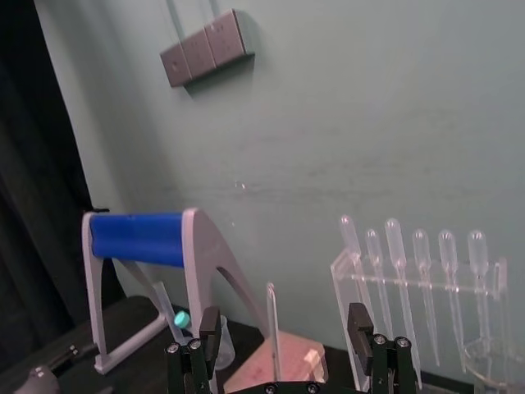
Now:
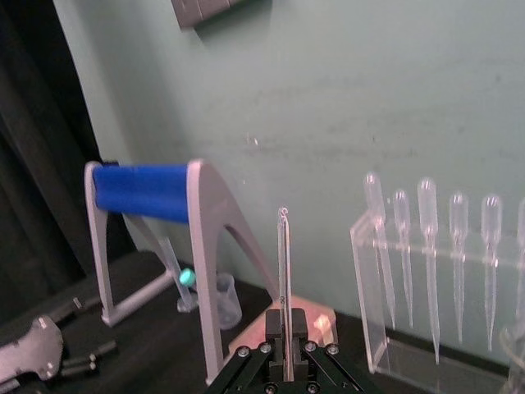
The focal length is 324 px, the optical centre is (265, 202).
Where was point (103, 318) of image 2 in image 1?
[96, 366]
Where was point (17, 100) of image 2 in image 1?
[15, 155]
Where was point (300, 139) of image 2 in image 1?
[284, 182]
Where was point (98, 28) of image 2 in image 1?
[92, 86]
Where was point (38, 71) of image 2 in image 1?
[36, 127]
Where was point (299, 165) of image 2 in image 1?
[285, 207]
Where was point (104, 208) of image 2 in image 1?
[101, 256]
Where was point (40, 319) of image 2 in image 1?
[37, 368]
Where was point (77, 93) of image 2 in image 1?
[71, 145]
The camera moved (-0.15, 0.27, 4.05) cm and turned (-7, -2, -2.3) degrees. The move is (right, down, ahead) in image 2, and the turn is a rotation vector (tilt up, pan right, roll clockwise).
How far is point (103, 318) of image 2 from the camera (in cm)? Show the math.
In image 1: (96, 366)
Lens distortion: small
With the camera's turn undone = (96, 366) rotated by (7, 2, 2.3) degrees = (113, 311)
Parallax in x = 113 - 103 = 10 px
Pixels from centre = 113 - 265 = -152 px
Depth = (focal length × move right - pixels from centre × move ahead) / parallax = (324 × (-0.15) - (-152) × 4.05) / 10 = (-48.6 - (-615.6)) / 10 = 567 / 10 = 56.7 cm
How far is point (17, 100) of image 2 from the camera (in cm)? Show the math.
In image 1: (15, 155)
Lens distortion: small
With the camera's turn undone = (15, 155) rotated by (7, 2, 2.3) degrees = (29, 106)
Parallax in x = 29 - 17 = 12 px
Pixels from centre = 29 - 265 = -236 px
Depth = (focal length × move right - pixels from centre × move ahead) / parallax = (324 × (-0.15) - (-236) × 4.05) / 12 = (-48.6 - (-955.8)) / 12 = 907.2 / 12 = 75.6 cm
